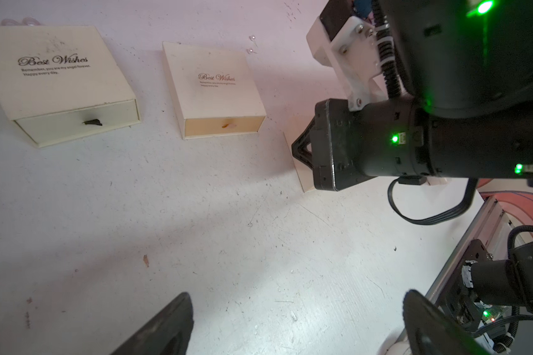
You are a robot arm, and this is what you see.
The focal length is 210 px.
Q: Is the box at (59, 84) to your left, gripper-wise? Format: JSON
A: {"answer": true}
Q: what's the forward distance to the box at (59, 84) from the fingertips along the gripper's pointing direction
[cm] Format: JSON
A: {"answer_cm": 11.8}
